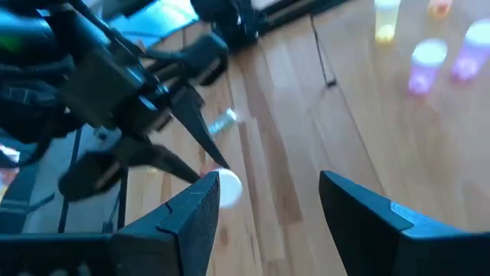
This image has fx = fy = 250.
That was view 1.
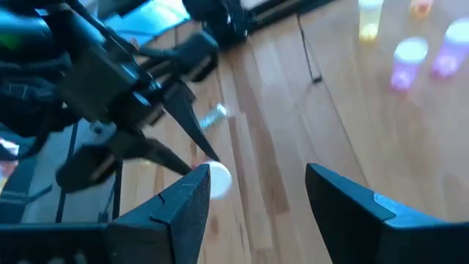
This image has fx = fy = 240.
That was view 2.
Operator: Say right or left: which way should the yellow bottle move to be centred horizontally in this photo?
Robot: left
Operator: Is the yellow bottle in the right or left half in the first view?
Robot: right
